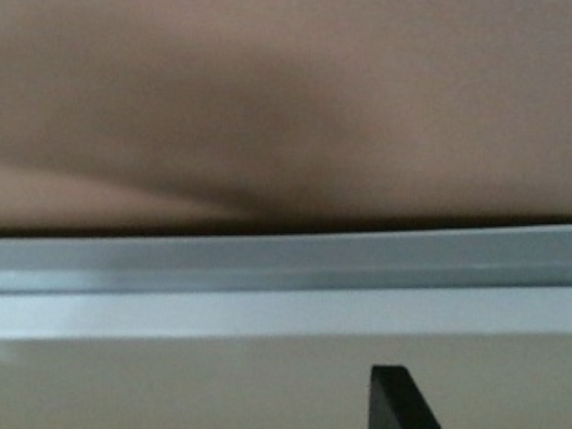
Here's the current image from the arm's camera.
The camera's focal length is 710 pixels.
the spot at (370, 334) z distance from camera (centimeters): 17.8
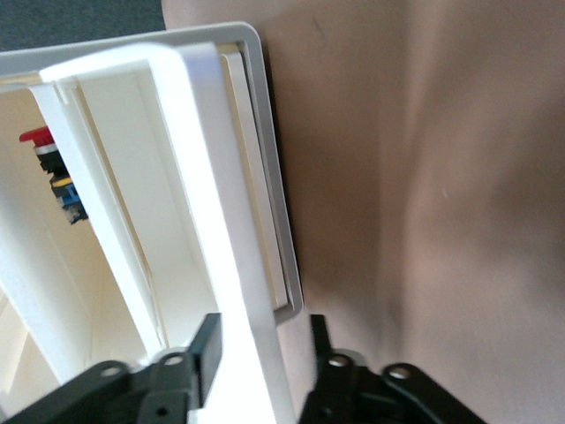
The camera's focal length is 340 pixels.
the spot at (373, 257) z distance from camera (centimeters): 21.7
